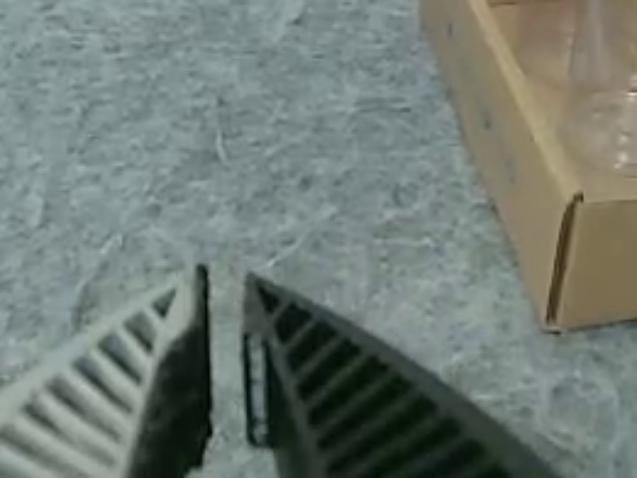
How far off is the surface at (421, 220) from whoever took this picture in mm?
344 millimeters.
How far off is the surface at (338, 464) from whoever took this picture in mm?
99 millimeters.
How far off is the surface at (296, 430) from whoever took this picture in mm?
105 millimeters.
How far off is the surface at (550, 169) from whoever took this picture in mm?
281 millimeters.
